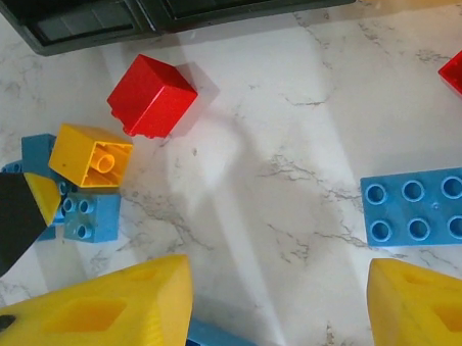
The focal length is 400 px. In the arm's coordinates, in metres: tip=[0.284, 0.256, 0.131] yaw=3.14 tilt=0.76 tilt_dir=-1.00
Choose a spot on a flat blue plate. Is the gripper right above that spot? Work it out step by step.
Flat blue plate: pixel (442, 203)
Spot straight below the gripper: (381, 241)
Offset right in the image: about 0.025 m
Offset up in the image: about 0.016 m
Image right, in the arm's axes = (cos(yaw), sin(yaw)) = (cos(3.14), sin(3.14)) = (-1.000, 0.002)
Image up, in the arm's axes = (-sin(yaw), cos(yaw)) = (-0.002, -1.000)
Move = offset right * image right + offset up * image up = 0.025 * (-1.000, 0.002) + 0.016 * (-0.002, -1.000) = (-0.025, -0.016) m
New position = tip + move = (0.284, 0.256) + (-0.025, -0.016) = (0.259, 0.240) m
Distance to move = sqrt((-0.025)^2 + (-0.016)^2) = 0.030 m
Lined up (within 0.02 m)? 0.030 >= 0.02, so no
